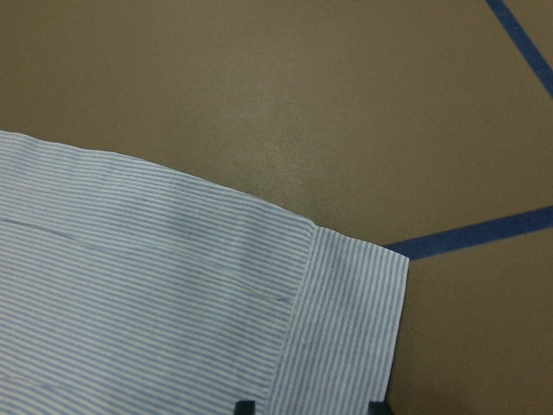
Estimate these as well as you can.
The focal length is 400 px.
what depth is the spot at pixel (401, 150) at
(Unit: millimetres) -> about 206 millimetres
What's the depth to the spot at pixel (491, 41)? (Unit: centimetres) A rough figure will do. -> about 23 centimetres
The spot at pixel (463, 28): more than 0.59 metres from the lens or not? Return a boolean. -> false
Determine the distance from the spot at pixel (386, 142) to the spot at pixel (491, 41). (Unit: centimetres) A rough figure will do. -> about 10 centimetres
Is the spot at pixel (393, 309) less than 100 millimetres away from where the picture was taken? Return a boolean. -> false
